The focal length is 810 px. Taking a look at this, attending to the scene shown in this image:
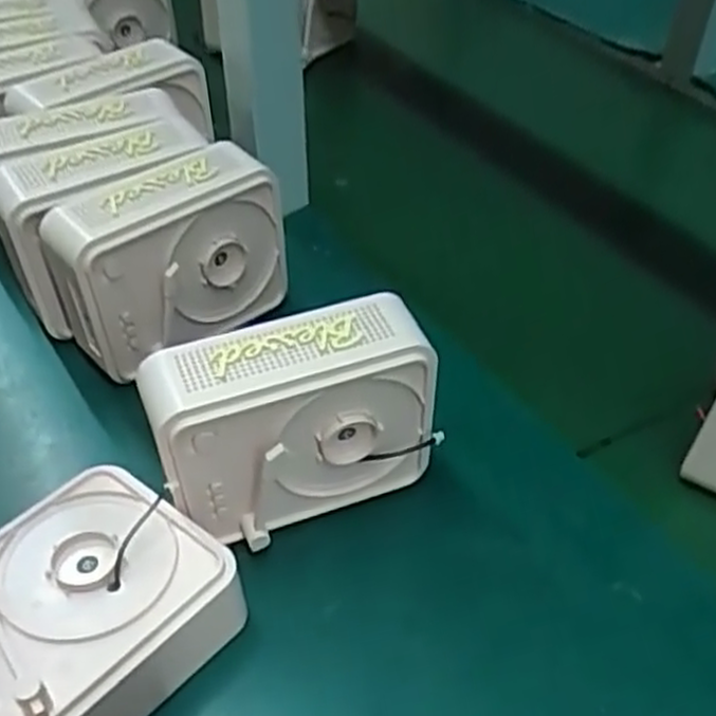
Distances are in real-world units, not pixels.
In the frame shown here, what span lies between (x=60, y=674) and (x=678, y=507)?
314 millimetres

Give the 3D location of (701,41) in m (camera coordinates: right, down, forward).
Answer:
(0.302, -0.273, 0.744)

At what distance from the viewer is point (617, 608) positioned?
35.7cm

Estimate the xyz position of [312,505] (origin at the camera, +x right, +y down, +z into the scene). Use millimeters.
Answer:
(-22, 73, 390)

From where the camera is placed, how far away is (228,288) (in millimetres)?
484

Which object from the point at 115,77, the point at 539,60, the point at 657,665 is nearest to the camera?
the point at 657,665

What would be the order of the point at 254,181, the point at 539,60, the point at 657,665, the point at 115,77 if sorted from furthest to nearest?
the point at 539,60 > the point at 115,77 > the point at 254,181 > the point at 657,665

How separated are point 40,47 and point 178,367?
347mm

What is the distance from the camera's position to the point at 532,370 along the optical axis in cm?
79.4

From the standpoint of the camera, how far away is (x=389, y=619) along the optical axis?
358mm

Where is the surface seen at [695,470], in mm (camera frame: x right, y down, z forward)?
(177, 59, 414)

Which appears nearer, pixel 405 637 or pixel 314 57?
pixel 405 637

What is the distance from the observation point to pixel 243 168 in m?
0.460

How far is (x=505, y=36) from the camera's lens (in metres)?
0.988

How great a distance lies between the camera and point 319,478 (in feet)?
1.245

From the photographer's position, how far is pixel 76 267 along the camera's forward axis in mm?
410

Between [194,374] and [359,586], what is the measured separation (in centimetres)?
12.7

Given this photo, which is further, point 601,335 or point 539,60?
point 539,60

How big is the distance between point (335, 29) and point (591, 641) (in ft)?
2.210

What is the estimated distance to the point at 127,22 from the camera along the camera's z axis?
2.309 feet

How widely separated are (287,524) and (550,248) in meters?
0.438

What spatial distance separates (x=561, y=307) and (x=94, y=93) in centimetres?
43.8

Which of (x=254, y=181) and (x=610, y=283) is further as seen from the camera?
(x=610, y=283)
